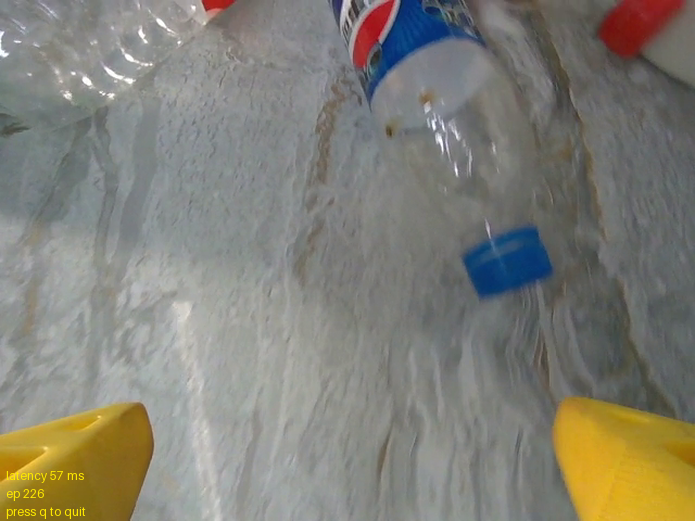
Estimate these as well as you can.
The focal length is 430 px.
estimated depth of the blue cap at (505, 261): 6.0in
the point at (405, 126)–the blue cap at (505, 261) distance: 2.4in
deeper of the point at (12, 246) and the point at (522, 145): The point at (12, 246)
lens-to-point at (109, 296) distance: 8.1in
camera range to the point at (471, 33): 6.6in
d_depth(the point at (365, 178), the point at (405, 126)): 2.2in
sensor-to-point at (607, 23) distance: 7.5in
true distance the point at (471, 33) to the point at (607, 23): 2.9in
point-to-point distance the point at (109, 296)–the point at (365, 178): 5.5in
